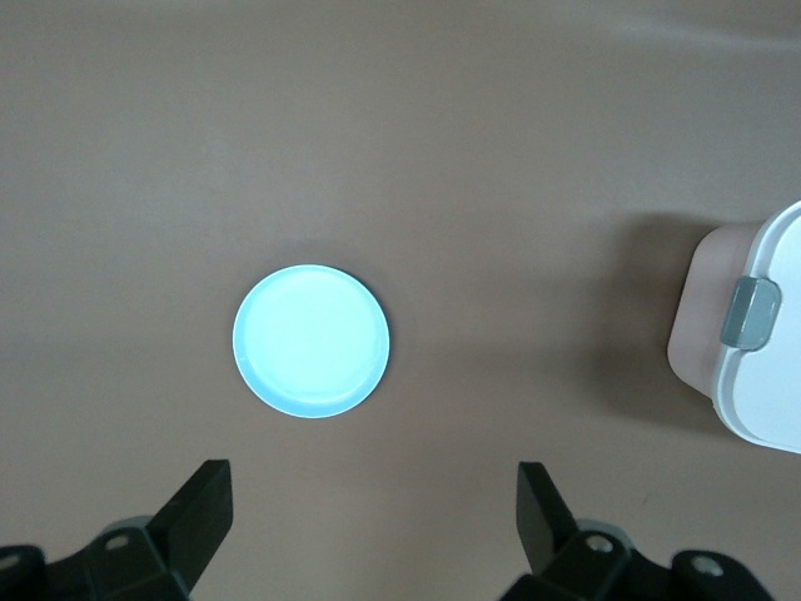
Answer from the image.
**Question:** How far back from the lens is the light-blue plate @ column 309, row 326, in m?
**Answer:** Approx. 0.588 m.

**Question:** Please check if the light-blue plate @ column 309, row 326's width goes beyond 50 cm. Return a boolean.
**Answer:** False

